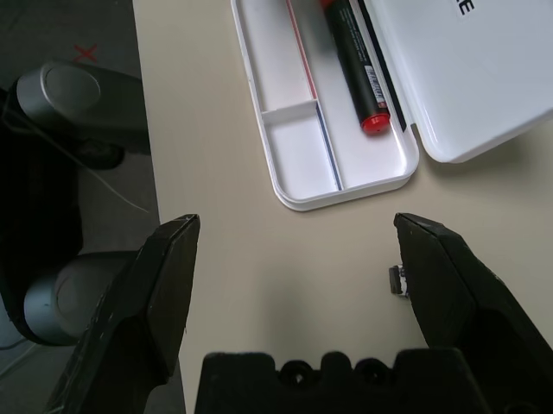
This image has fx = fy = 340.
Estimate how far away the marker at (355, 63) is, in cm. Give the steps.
Physical size ≈ 1.7 cm
Edge pixels: (342, 68), (369, 60)
Size in the image = √((369 − 342)² + (68 − 60)²) = 28 px
Distance from the camera = focal length × physical size ÷ size in the image = 340 × 1.7 ÷ 28 = 20.6 cm
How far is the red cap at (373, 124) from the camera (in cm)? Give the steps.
Physical size ≈ 1.7 cm
Edge pixels: (362, 128), (389, 119)
Size in the image = √((389 − 362)² + (128 − 119)²) = 28 px
Distance from the camera = focal length × physical size ÷ size in the image = 340 × 1.7 ÷ 28 = 20.6 cm
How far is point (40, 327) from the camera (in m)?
0.323
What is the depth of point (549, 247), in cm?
18.6
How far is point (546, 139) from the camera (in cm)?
20.6
